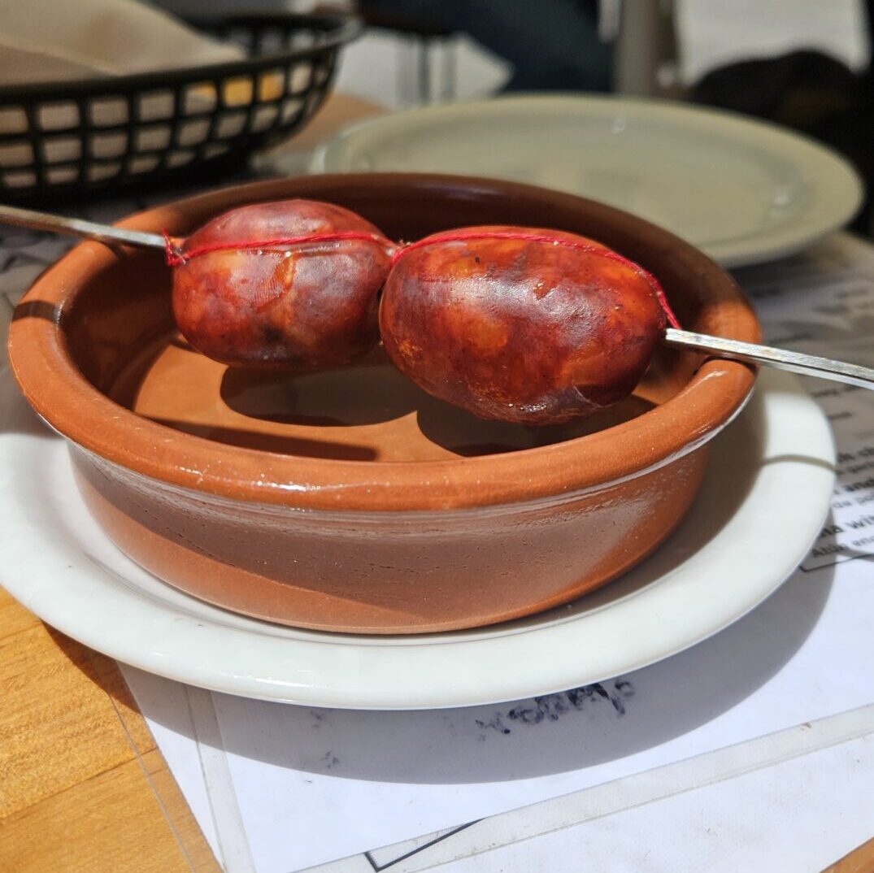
Prompt: Which has the bigger maximum extent, the white plate at x=626, y=165 or the clay bowl rim? Answer in a sentence.
Response: I'd go with the white plate.

Prompt: closest to cam between the clay bowl rim and the white plate at x=626, y=165? Answer in a sentence.
Response: The closer one is the clay bowl rim.

Prompt: Checking: how far is the clay bowl rim at x=365, y=477 from the white plate at x=626, y=165 (centimeters)? Answer in a sentence.
Response: The distance is about 26.6 centimeters.

